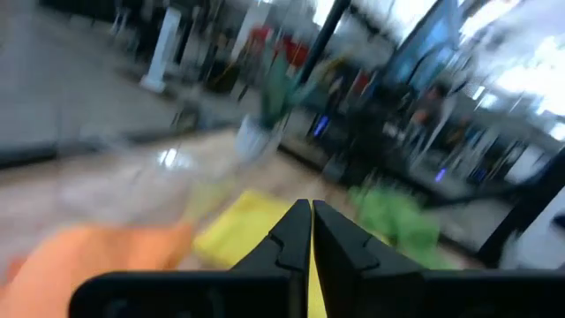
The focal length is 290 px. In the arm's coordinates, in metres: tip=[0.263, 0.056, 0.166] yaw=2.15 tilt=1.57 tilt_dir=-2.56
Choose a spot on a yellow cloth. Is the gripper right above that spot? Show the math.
Yellow cloth: pixel (234, 234)
Where the gripper would land: below the image
Error right in the image ≈ -0.006 m
Error up in the image ≈ 0.175 m
Image right, in the arm's axes = (cos(yaw), sin(yaw)) = (cos(2.15), sin(2.15)) = (-0.547, 0.837)
Image up, in the arm's axes = (-sin(yaw), cos(yaw)) = (-0.837, -0.547)
Move = error right * image right + error up * image up = -0.006 * (-0.547, 0.837) + 0.175 * (-0.837, -0.547) = (-0.143, -0.101) m
Goal = tip + move = (0.263, 0.056) + (-0.143, -0.101) = (0.120, -0.045) m
Distance to move = sqrt((-0.143)^2 + (-0.101)^2) = 0.175 m
Lined up (within 0.02 m)? 0.175 >= 0.02, so no
